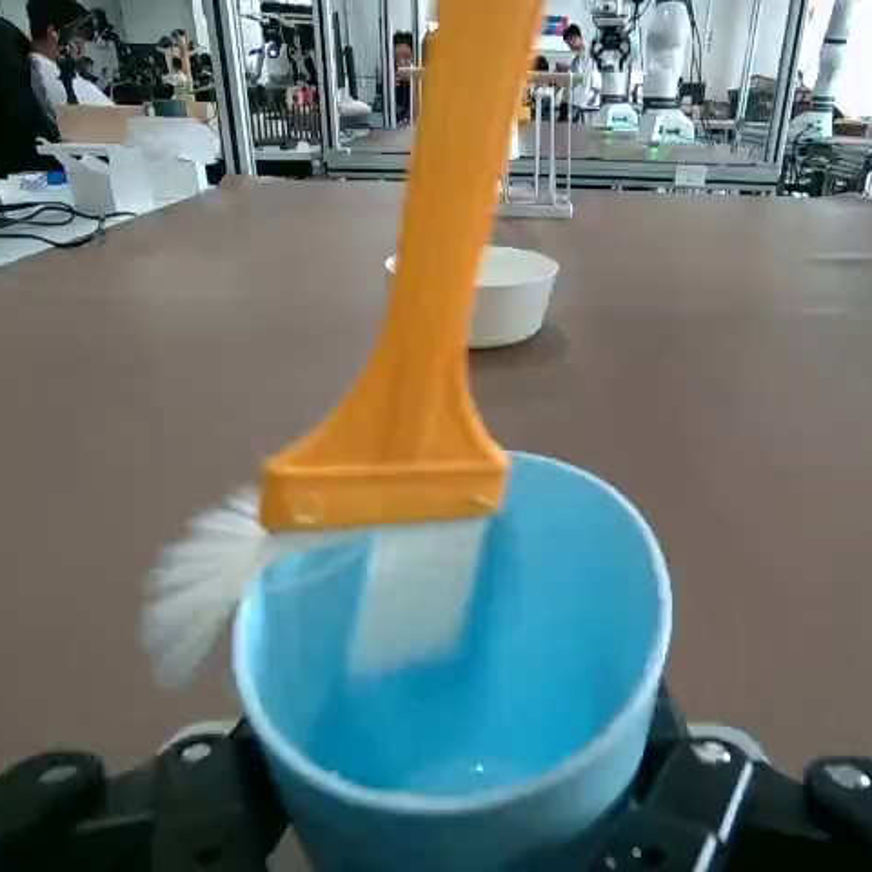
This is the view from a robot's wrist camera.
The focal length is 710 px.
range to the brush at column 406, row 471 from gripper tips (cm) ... 6.6
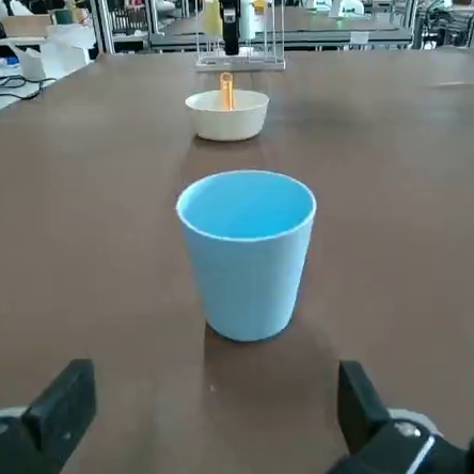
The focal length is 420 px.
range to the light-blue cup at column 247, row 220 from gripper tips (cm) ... 12.2
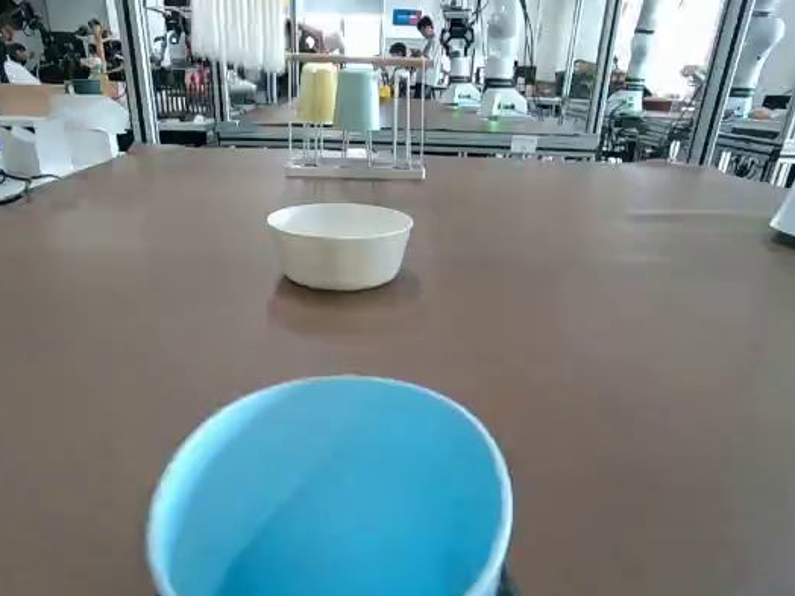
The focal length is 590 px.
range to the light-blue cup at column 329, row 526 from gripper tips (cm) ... 1.2
